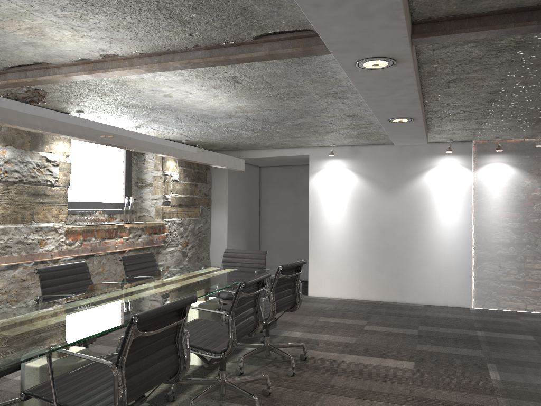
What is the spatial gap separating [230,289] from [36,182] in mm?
2052

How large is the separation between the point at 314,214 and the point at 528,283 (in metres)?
4.54

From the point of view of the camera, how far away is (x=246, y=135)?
5.71 m

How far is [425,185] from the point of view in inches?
245

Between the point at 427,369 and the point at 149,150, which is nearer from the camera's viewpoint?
the point at 149,150

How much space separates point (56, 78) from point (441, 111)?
3.17 m

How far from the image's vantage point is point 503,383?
3099 mm

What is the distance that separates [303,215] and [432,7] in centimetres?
624

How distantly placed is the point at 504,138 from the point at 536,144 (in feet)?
3.55

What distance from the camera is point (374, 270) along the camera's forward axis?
21.1 feet

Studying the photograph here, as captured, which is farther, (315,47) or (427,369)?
(427,369)

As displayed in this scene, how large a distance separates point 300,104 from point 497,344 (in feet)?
7.93

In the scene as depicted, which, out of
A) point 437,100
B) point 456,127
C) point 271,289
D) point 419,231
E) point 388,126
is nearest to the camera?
point 271,289

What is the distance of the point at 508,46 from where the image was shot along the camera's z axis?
2546mm

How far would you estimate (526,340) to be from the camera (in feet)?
7.44

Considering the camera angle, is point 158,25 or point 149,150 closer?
point 158,25

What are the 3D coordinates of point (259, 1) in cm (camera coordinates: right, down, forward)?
(-5, -87, 202)

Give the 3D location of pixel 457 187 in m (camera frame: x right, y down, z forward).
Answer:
(2.44, -0.20, 6.10)

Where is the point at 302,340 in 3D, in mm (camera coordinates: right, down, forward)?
(305, 1312, 4465)

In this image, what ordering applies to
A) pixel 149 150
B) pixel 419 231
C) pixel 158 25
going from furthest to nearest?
1. pixel 419 231
2. pixel 149 150
3. pixel 158 25

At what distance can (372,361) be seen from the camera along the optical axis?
388cm

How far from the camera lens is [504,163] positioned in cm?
309

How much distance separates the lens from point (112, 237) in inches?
201
